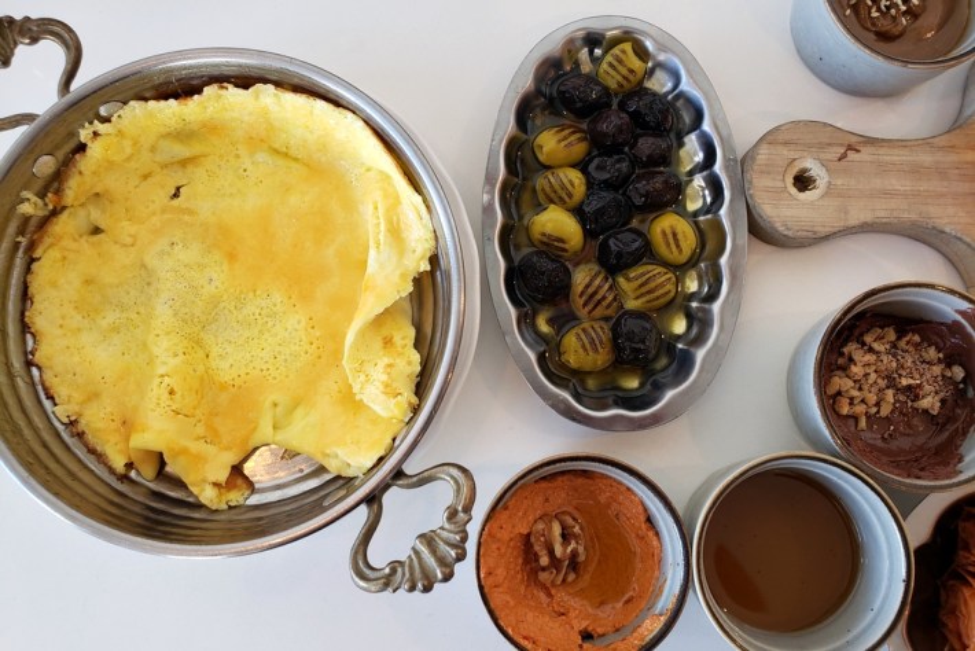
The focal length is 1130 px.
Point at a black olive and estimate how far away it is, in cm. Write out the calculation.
Location: (582, 95)
Opposite edges: (555, 89), (611, 100)
Span in the image = sqrt((611 - 555)^2 + (100 - 89)^2) = 57 px
Real span: about 2.5 cm
Depth = focal length * real span / span in the image = 1130 * 2.5 / 57 = 49.6 cm
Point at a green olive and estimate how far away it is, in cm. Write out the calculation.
Location: (560, 146)
Opposite edges: (534, 151), (588, 139)
Span in the image = sqrt((588 - 534)^2 + (151 - 139)^2) = 55 px
Real span: about 2.4 cm
Depth = focal length * real span / span in the image = 1130 * 2.4 / 55 = 49.3 cm
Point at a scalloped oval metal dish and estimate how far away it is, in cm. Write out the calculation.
Location: (696, 202)
Opposite edges: (610, 17), (639, 429)
Span in the image = sqrt((639 - 610)^2 + (429 - 17)^2) = 413 px
Real span: about 18.0 cm
Depth = focal length * real span / span in the image = 1130 * 18.0 / 413 = 49.2 cm
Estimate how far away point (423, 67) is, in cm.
52.2
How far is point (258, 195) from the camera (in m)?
0.481
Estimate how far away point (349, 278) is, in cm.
47.8
